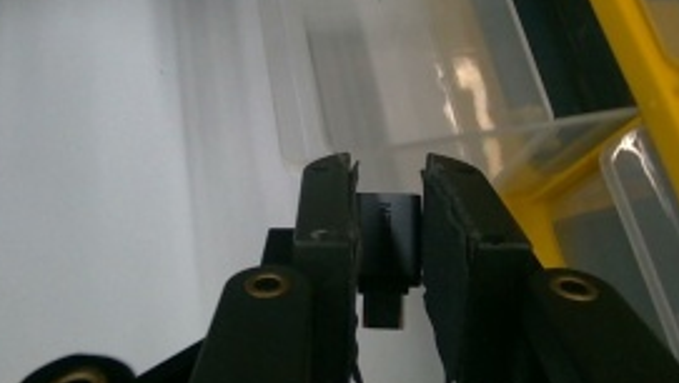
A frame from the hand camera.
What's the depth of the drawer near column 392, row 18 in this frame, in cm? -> 28.4 centimetres
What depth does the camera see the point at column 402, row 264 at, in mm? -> 87 millimetres
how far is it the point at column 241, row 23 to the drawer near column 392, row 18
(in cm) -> 7.9 centimetres
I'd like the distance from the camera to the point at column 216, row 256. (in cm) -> 24.0 centimetres
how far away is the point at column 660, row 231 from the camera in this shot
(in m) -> 0.150 metres
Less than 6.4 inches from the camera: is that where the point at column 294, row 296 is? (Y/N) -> Y
